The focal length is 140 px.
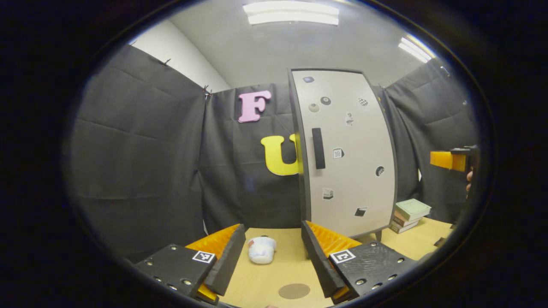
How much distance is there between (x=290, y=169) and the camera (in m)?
0.945

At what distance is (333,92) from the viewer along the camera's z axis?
495 millimetres

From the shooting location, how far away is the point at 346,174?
439 mm

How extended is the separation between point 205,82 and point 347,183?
2374 mm

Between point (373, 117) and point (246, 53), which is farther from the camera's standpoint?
point (246, 53)

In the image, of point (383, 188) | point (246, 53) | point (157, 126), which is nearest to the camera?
point (383, 188)

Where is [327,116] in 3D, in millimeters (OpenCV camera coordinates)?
(212, -172, 479)

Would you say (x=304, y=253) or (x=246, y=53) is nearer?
(x=304, y=253)

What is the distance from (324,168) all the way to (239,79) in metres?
2.918

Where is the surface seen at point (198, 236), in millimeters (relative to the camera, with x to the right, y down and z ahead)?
(-581, 720, 775)

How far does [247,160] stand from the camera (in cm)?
102.4

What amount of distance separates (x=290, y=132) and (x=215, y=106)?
0.759m

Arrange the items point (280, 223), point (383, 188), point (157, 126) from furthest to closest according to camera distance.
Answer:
point (280, 223) > point (157, 126) > point (383, 188)

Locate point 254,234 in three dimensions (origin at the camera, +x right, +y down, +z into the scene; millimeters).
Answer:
(-127, 626, 805)

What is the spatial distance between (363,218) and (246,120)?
3.648 feet

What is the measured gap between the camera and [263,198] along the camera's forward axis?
3.138ft

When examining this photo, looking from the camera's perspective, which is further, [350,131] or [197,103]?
[197,103]

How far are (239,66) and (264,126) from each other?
6.593ft

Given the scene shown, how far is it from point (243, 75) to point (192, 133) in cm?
214.3

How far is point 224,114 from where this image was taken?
113.0 cm

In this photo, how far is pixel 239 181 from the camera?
1.001 meters

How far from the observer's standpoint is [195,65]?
1.377m

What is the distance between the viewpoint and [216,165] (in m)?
1.024
